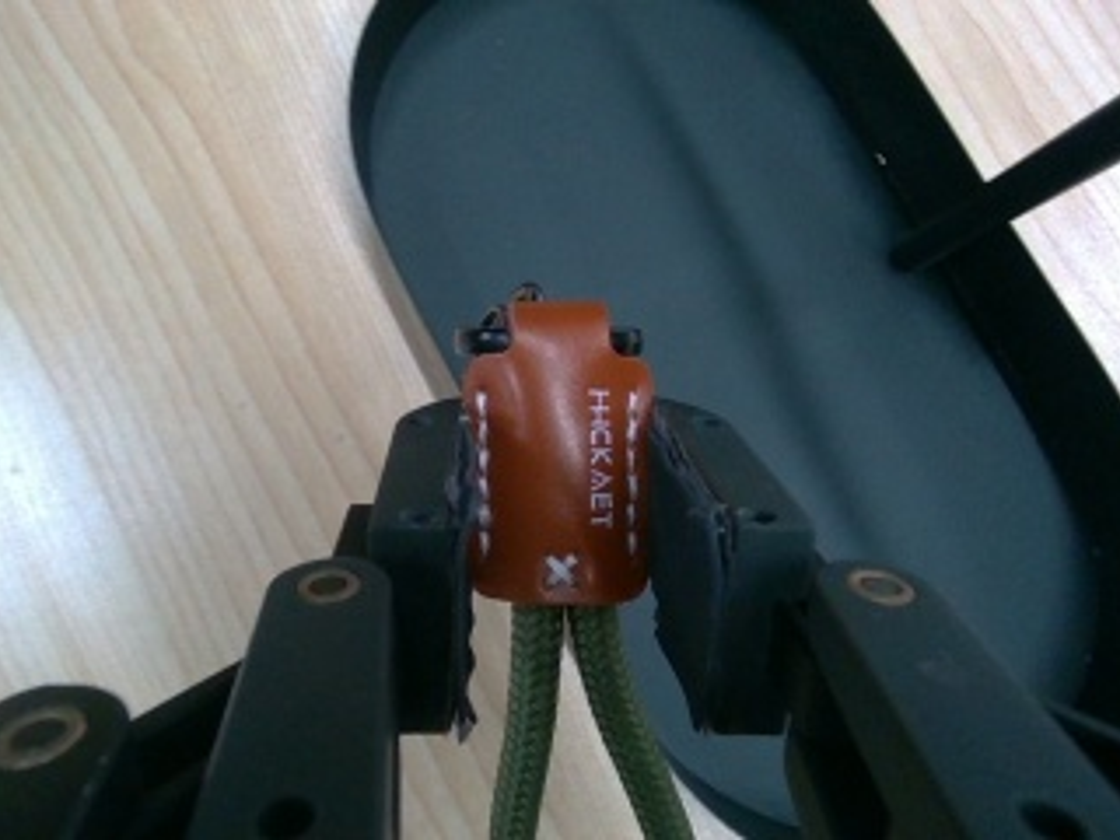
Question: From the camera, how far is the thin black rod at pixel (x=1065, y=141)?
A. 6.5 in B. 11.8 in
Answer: A

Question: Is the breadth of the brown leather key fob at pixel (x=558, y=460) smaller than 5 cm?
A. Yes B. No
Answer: A

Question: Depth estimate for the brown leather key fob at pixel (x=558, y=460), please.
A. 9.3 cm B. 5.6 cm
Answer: A

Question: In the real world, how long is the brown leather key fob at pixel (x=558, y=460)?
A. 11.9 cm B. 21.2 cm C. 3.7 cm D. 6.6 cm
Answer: C

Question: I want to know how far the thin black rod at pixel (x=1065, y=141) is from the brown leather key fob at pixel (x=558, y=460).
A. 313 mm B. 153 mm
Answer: B

